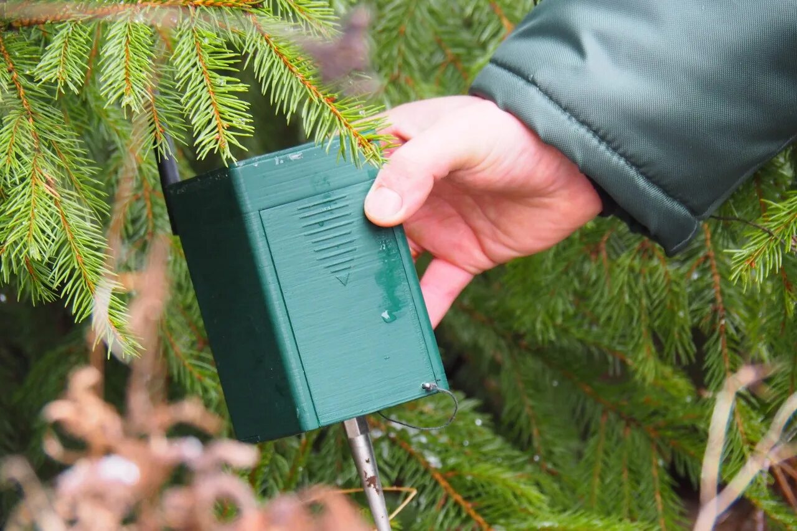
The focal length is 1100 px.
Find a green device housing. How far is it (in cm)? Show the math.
Pixel: (303, 292)
Edges: (236, 164), (365, 412)
Apparent span = sqrt((365 - 236)**2 + (412 - 164)**2) = 280 px
Actual span ~ 11.7 cm
Distance from the camera = focal length * actual span / apparent span = 1100 * 11.7 / 280 = 46.0 cm
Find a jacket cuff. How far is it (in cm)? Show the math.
Pixel: (589, 155)
Edges: (484, 68), (688, 238)
Apparent span = sqrt((688 - 484)**2 + (238 - 68)**2) = 266 px
Actual span ~ 12.4 cm
Distance from the camera = focal length * actual span / apparent span = 1100 * 12.4 / 266 = 51.3 cm
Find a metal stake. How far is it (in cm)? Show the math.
Pixel: (367, 470)
Edges: (353, 418), (384, 530)
Apparent span = sqrt((384 - 353)**2 + (530 - 418)**2) = 116 px
Actual span ~ 4.9 cm
Distance from the camera = focal length * actual span / apparent span = 1100 * 4.9 / 116 = 46.5 cm
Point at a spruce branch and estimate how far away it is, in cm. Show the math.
Pixel: (309, 93)
Edges: (235, 33), (381, 161)
Apparent span = sqrt((381 - 235)**2 + (161 - 33)**2) = 194 px
Actual span ~ 7.2 cm
Distance from the camera = focal length * actual span / apparent span = 1100 * 7.2 / 194 = 40.8 cm
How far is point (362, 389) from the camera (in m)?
0.458
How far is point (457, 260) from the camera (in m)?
0.604
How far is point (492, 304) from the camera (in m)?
0.721
